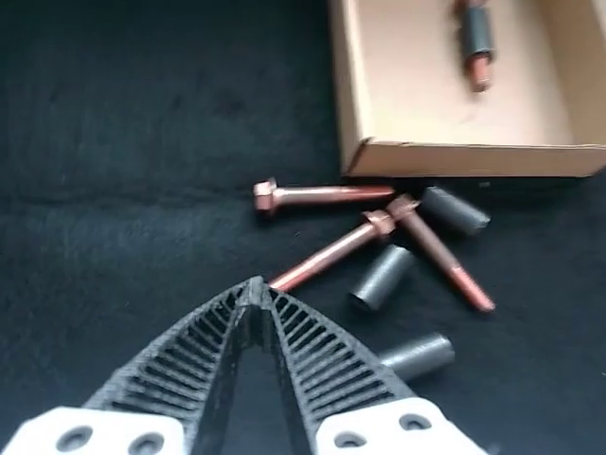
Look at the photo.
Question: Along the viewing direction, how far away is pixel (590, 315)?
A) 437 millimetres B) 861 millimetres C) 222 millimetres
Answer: C

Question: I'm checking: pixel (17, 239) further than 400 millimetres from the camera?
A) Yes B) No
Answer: B

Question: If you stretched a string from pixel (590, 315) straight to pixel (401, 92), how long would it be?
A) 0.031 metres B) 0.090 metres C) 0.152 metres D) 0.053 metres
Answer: C

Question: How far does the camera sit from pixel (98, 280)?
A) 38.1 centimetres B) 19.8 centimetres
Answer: B

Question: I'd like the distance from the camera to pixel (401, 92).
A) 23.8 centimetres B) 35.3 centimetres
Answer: A

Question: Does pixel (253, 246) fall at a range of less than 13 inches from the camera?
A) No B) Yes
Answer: B

